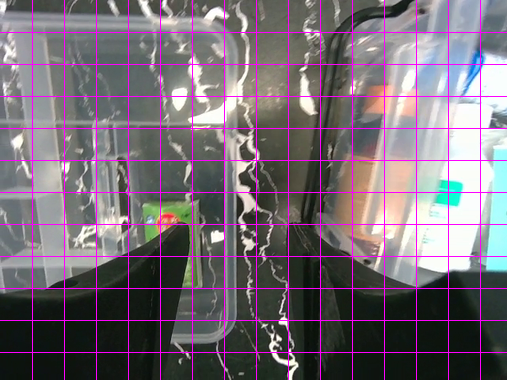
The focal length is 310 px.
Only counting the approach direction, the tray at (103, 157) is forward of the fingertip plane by 7 cm.
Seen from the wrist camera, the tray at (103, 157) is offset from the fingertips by 9 cm left.
